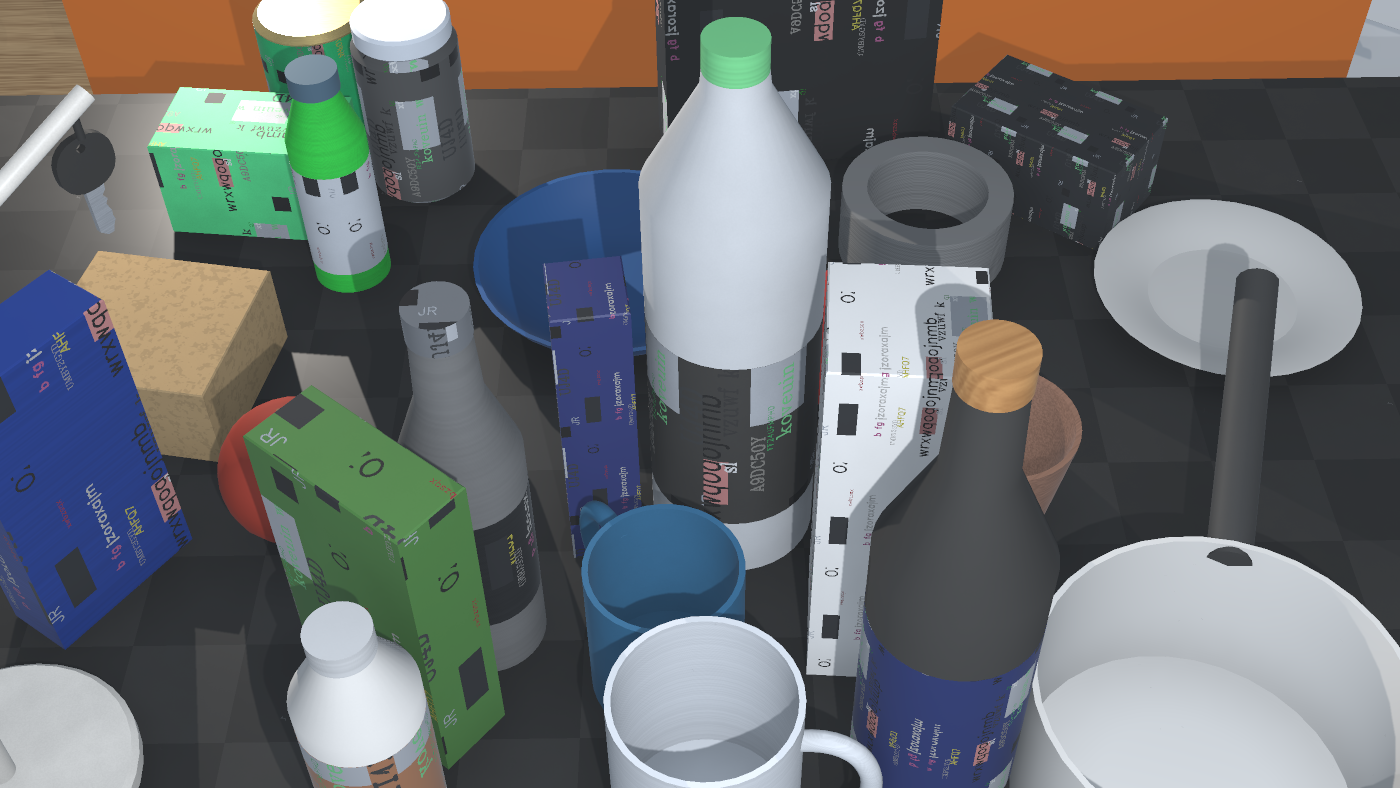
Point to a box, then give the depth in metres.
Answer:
(190, 342), 0.938 metres

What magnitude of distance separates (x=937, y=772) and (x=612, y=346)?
246 mm

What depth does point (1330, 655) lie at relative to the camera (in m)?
0.785

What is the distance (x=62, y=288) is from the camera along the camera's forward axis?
2.575 feet

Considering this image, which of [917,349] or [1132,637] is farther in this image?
[1132,637]

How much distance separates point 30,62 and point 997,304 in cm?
190.4

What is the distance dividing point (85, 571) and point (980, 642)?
1.544 feet

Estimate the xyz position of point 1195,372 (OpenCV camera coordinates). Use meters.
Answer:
(0.297, -0.013, 0.992)

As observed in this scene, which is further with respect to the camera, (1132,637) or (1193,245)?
(1193,245)

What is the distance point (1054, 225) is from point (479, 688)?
0.506 meters

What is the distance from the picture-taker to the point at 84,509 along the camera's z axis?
82.8 centimetres

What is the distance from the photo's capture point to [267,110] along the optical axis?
3.487 ft

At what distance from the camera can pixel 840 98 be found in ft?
3.604

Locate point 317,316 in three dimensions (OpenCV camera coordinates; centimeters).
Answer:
(-23.9, -4.8, 103.3)

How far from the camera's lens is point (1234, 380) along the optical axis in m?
0.836

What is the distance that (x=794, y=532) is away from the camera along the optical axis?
2.929 ft

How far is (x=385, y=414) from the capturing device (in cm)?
97.5

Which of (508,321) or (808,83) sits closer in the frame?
(508,321)
